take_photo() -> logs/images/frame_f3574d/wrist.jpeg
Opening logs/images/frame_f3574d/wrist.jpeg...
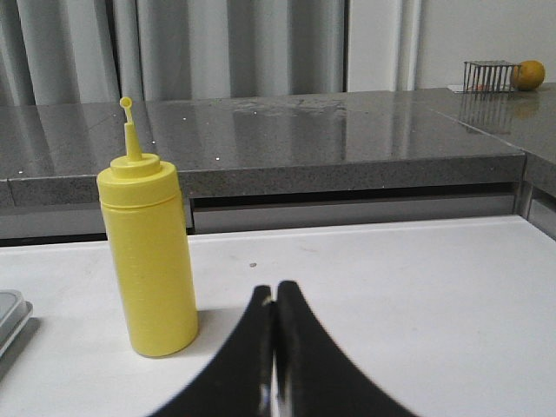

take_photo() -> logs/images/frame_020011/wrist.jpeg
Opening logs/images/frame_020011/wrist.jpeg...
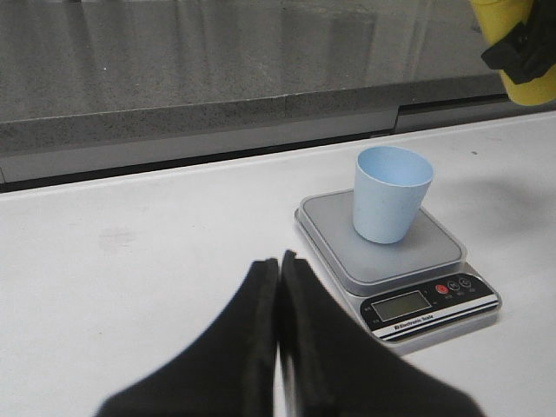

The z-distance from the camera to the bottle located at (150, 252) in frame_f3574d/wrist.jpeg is 14 inches.
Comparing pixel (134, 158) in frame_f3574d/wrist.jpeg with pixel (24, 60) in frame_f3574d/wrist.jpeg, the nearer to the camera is pixel (134, 158) in frame_f3574d/wrist.jpeg.
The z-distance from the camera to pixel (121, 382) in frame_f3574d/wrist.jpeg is 14 inches.
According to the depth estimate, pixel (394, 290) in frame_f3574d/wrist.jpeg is 18 inches from the camera.
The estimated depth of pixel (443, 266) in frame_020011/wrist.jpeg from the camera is 17 inches.
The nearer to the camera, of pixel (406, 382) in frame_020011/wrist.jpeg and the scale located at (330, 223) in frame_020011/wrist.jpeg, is pixel (406, 382) in frame_020011/wrist.jpeg.
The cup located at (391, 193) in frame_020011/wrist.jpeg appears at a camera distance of 16 inches.
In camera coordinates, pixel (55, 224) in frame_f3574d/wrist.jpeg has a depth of 23 inches.
